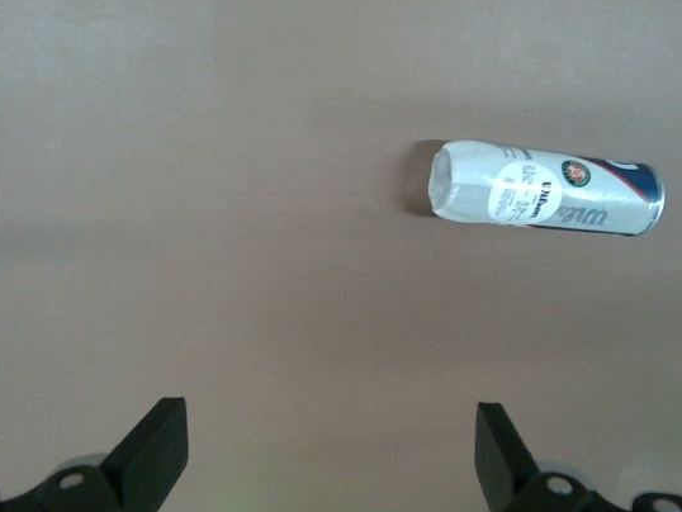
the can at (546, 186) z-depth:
16.7 inches
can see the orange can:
No
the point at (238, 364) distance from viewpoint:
20.9 inches
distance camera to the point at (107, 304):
19.2 inches
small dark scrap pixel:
No small dark scrap in view
